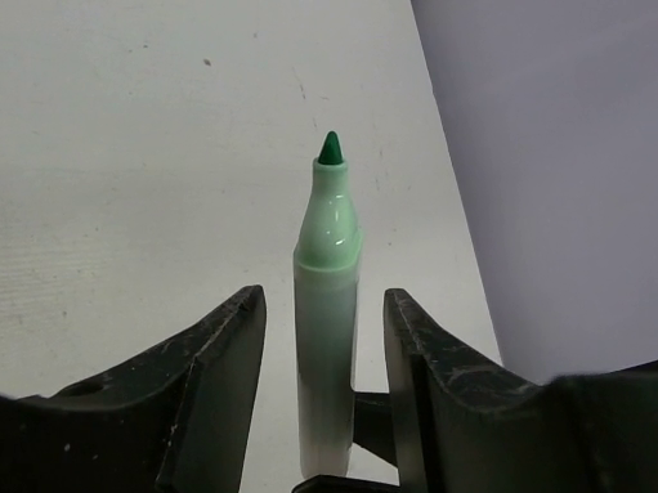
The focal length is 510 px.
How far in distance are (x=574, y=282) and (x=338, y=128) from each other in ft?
1.302

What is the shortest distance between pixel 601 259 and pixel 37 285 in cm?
64.0

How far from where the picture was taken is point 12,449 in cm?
4.6

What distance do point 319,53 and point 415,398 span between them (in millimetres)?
517

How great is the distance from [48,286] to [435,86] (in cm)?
64.1

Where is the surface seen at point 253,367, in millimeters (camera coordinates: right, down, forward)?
(-21, 33, 138)

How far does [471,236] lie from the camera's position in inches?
30.30

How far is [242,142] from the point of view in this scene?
44.0cm

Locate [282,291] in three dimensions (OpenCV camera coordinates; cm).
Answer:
(-4.0, 3.9, 43.9)

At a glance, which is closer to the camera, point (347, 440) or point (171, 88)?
point (347, 440)

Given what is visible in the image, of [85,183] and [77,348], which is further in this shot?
[85,183]

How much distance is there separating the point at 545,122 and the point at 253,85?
1.395 feet

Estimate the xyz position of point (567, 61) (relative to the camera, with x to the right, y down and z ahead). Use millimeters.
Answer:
(314, -244, 652)

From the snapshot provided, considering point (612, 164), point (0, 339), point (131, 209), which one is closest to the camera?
point (0, 339)

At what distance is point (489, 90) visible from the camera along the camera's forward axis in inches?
28.54

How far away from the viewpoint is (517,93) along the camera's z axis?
0.700 meters

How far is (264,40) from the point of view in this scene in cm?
48.6

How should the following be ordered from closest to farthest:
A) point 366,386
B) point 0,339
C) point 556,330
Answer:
point 0,339 < point 366,386 < point 556,330

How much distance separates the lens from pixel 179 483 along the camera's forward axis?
79 mm

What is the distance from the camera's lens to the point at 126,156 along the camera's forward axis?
361mm

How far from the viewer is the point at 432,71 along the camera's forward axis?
2.557ft

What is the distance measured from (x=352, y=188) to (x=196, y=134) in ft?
0.609

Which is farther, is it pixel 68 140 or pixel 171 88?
pixel 171 88
